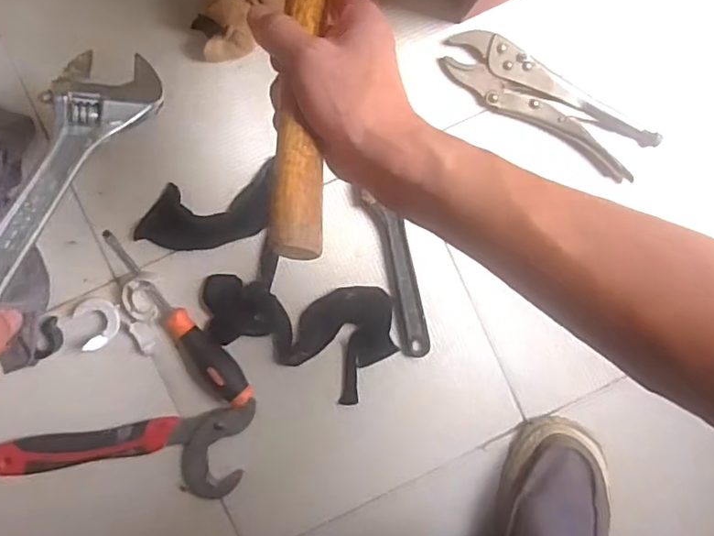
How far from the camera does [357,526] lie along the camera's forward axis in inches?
24.29

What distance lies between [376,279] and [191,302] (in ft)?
0.59

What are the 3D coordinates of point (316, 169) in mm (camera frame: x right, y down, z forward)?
(-22, -56, 325)

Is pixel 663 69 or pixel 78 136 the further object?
pixel 663 69

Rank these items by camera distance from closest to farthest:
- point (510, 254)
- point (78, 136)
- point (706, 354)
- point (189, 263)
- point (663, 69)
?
1. point (706, 354)
2. point (510, 254)
3. point (78, 136)
4. point (189, 263)
5. point (663, 69)

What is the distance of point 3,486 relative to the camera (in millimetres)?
612

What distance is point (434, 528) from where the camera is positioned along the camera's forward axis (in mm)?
611

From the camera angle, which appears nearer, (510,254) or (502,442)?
(510,254)

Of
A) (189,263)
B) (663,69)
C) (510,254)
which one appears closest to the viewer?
(510,254)

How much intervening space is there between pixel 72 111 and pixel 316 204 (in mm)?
217

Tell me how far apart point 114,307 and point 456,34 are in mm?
414

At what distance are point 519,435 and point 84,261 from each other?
45.6 cm

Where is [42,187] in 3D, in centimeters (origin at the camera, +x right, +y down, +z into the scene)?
(-20.6, -5.5, 39.0)

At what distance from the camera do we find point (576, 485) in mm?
580

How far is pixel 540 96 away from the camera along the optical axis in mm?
548

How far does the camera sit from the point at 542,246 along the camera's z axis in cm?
29.2

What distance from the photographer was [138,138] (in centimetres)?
55.1

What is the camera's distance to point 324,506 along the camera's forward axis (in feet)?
2.02

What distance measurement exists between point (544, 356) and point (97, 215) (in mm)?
455

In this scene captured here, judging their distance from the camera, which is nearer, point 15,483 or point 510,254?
point 510,254

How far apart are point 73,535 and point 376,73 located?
0.55m

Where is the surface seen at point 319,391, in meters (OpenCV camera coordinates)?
(-0.035, 0.118, 0.602)

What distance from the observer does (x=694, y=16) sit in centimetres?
73.9
